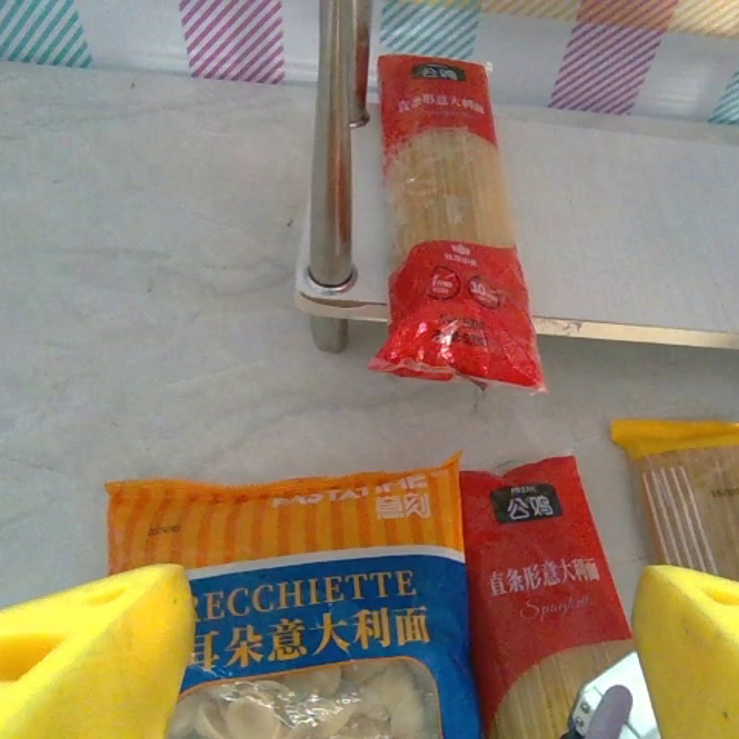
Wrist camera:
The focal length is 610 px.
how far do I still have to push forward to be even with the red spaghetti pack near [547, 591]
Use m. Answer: That'd be 0.154 metres.
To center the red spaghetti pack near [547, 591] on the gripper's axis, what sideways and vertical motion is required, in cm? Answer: To center the red spaghetti pack near [547, 591] on the tool axis, the gripper moves 6.9 centimetres to the right and 15.9 centimetres down.
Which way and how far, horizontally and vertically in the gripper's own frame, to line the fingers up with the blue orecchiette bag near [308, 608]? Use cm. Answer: Move the gripper 4.4 centimetres to the left and 13.5 centimetres down.
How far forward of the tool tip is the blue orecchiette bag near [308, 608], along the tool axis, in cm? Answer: It's 12.2 centimetres.
